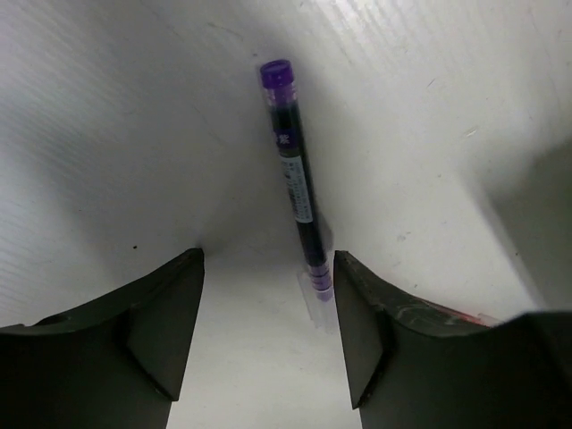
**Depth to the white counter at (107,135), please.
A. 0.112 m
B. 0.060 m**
A

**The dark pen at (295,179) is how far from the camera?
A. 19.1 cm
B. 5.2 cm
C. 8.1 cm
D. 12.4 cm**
D

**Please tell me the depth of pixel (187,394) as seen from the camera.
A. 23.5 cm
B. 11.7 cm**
A

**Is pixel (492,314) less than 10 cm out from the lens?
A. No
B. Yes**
A

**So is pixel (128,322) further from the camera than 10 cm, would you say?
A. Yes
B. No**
B

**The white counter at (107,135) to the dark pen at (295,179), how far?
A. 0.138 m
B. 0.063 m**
B

